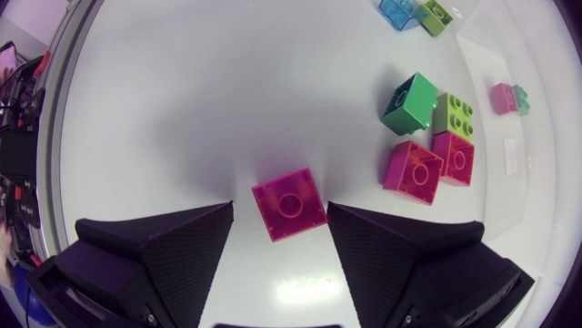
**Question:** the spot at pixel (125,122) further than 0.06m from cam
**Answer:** Yes

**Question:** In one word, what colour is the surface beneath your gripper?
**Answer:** White

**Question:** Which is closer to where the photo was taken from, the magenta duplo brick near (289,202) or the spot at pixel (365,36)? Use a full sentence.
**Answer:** In the depth comparison of the magenta duplo brick near (289,202) and the spot at pixel (365,36), the closer one is the magenta duplo brick near (289,202).

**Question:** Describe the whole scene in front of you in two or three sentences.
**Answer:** Your two black gripper fingers reach in from the bottom of the view, with a toy building brick between them on a pale, smooth surface. More bricks in pink, green and blue are scattered towards the right and the top. Some dark equipment can be seen along the left edge.

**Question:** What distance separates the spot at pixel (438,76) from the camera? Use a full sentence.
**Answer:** The spot at pixel (438,76) sits 0.135m from the camera.

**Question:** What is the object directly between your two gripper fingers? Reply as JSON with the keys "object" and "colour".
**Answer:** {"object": "toy building brick", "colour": "magenta"}

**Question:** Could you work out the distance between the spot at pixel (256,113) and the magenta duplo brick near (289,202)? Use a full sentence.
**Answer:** The vector from the spot at pixel (256,113) to the magenta duplo brick near (289,202) has a length of 0.061m.

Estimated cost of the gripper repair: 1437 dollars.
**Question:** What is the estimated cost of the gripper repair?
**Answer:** 1437 dollars

